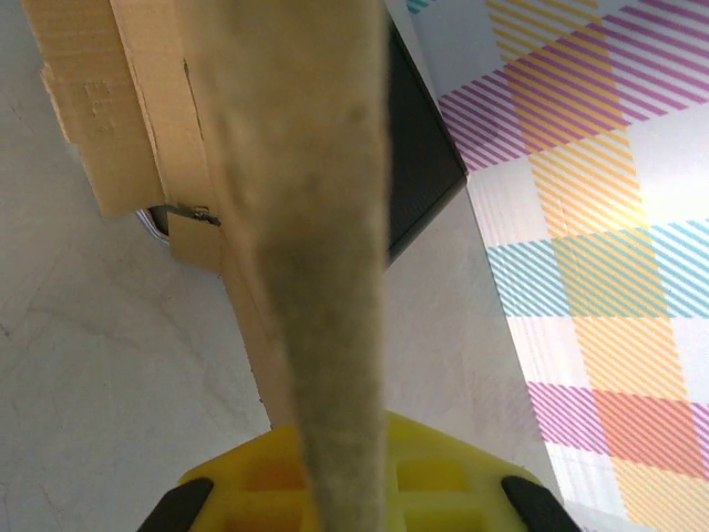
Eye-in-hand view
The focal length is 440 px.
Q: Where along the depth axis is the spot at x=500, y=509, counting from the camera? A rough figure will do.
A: Approx. 6 centimeters
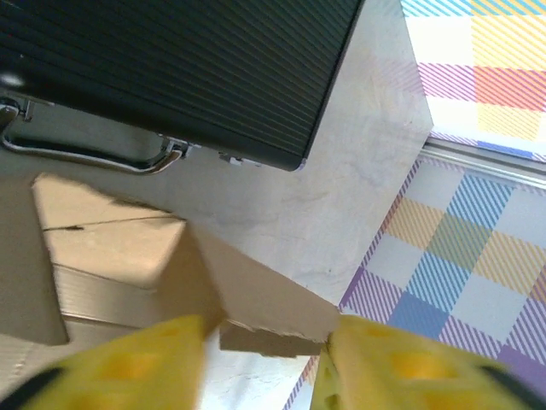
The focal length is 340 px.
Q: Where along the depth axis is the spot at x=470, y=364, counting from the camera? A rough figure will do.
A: Approx. 6 centimeters
